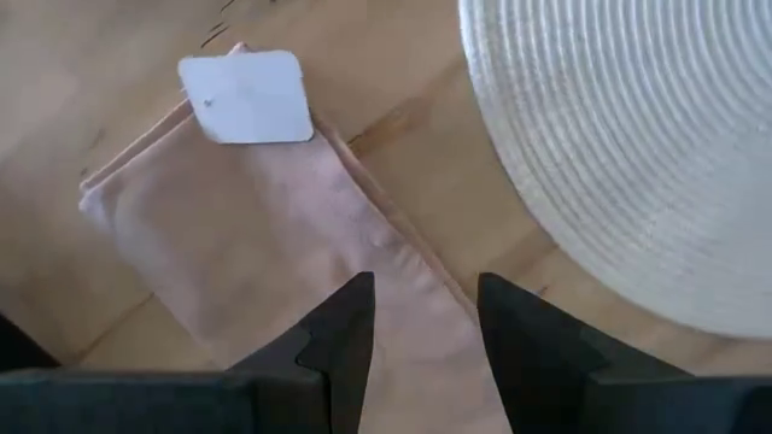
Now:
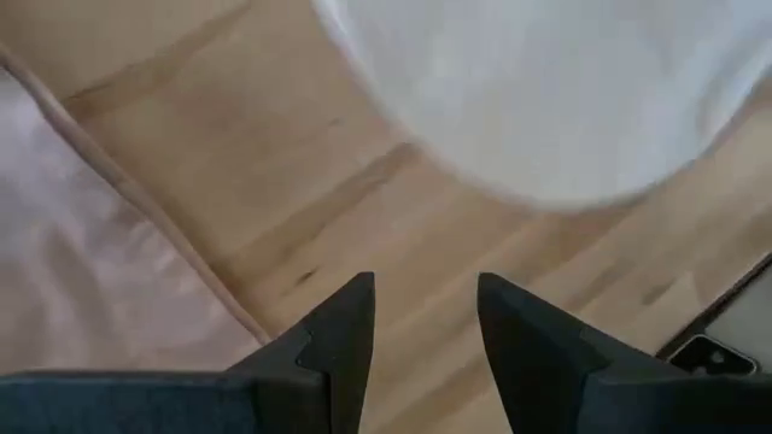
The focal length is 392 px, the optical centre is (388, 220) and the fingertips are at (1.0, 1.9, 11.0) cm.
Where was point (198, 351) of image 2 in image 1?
[447, 363]
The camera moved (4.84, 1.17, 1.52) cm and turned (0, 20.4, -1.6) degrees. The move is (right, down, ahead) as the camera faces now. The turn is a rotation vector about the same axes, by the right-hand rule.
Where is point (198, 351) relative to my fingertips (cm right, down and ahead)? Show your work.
Match in image 1: (447, 363)
Lens distortion: small
Corrected for the turn = (447, 363) rotated by (0, -20.4, 1.6) degrees = (302, 364)
Parallax in x = 302 − 198 = 104 px
Pixels from centre = 302 − 388 = -86 px
Depth = (focal length × move right − pixels from centre × move ahead) ÷ parallax = (392 × 4.84 − (-86) × 1.52) ÷ 104 = (1897.28 − (-130.72)) ÷ 104 = 2028 ÷ 104 = 19.5 cm
Right of the camera = (x − centre x) × depth ÷ focal length = (198 − 388) × 19.5 ÷ 392 = -9.5 cm
Down from the camera = (y − centre y) × depth ÷ focal length = (351 − 220) × 19.5 ÷ 392 = 6.5 cm
From the fingertips = (right, down, depth) − fingertips = (-9.5, 6.5, 19.5) − (1.0, 1.9, 11.0) = (-10.5, 4.6, 8.5) cm
Between the fingers? no
